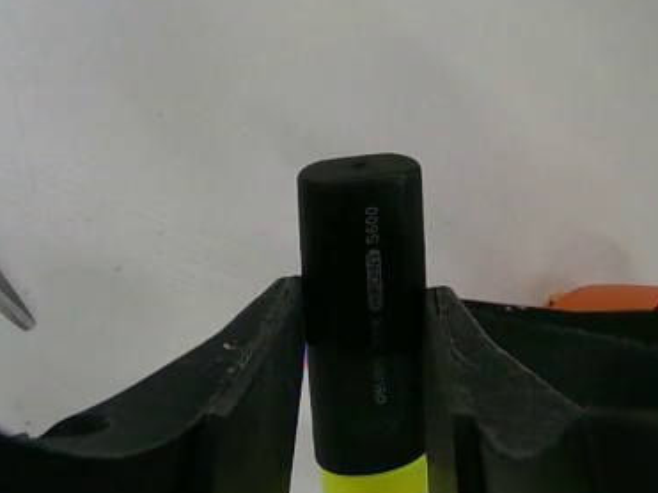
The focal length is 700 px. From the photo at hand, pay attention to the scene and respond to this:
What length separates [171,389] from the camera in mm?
91

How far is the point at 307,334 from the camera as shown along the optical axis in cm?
14.5

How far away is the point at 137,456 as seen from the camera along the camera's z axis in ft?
0.179

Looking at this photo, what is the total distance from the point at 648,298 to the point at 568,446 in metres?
0.465

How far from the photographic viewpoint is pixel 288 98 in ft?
1.233

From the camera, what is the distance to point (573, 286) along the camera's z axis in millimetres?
538

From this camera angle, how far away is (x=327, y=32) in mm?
392

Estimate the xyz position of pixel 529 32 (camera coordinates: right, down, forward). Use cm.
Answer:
(15.0, -16.0, 50.3)

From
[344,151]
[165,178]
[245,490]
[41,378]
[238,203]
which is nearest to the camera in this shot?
[245,490]

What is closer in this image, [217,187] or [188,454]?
[188,454]

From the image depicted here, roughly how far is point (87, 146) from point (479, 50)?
277 mm

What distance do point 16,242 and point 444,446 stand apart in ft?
0.828

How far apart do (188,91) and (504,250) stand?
25.3 cm

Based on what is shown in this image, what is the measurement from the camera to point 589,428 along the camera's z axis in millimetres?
37

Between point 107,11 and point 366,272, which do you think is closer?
point 366,272

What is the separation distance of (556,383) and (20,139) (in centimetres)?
23.3

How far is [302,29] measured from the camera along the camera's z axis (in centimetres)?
38.1

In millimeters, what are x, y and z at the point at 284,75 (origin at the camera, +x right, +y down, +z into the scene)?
(-24, -93, 375)

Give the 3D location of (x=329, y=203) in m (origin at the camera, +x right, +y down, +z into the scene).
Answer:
(0.000, -0.008, 0.128)

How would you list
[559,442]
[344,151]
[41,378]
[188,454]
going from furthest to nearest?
[344,151]
[41,378]
[188,454]
[559,442]

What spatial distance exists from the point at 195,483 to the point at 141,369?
0.274m

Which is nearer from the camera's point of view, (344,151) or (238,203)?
(238,203)

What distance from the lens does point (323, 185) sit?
12.8 centimetres
